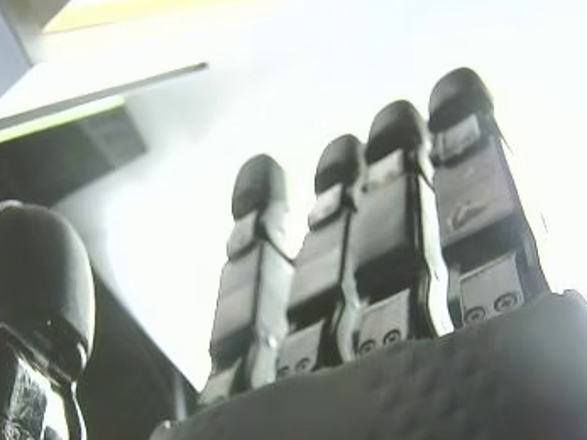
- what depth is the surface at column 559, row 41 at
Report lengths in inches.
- 15.3 inches
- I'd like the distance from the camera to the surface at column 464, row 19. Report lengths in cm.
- 41.0 centimeters
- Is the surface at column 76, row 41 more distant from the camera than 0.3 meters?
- no
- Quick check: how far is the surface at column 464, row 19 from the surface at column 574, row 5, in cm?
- 6.7 centimeters
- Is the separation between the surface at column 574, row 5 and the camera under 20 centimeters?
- no
